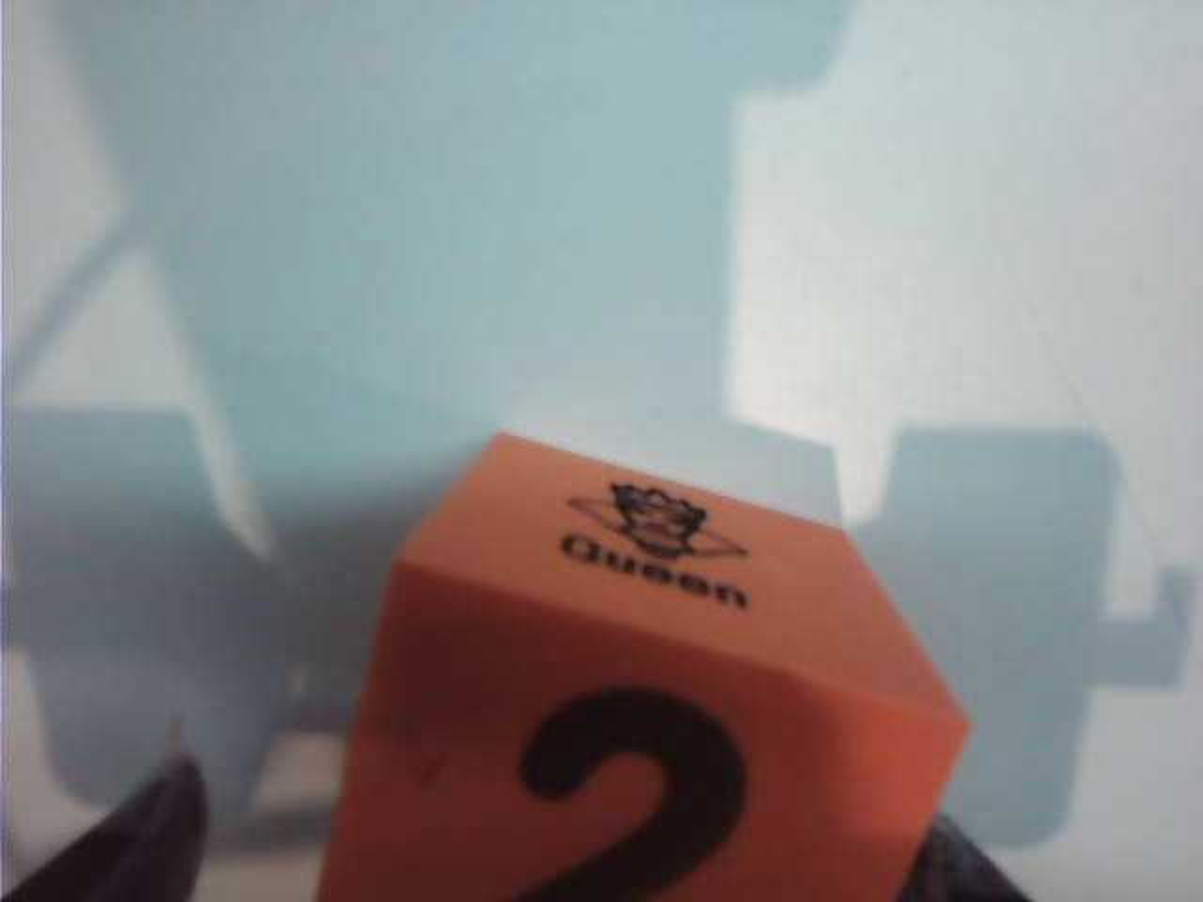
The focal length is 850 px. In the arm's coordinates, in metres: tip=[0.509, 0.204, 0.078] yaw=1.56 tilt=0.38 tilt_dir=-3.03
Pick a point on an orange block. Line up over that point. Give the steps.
Orange block: at (649, 686)
Going straight down, the gripper lands at: (532, 780)
Gap right in the image ~ 0.014 m
Gap up in the image ~ 0.021 m
Image right, in the arm's axes = (cos(yaw), sin(yaw)) = (cos(1.56), sin(1.56)) = (0.011, 1.000)
Image up, in the arm's axes = (-sin(yaw), cos(yaw)) = (-1.000, 0.011)
Move = gap right * image right + gap up * image up = 0.014 * (0.011, 1.000) + 0.021 * (-1.000, 0.011) = (-0.021, 0.014) m
Goal = tip + move = (0.509, 0.204) + (-0.021, 0.014) = (0.488, 0.218) m
Distance to move = sqrt((-0.021)**2 + 0.014**2) = 0.025 m
Lined up before the move (within 0.02 m)? 0.025 >= 0.02, so no
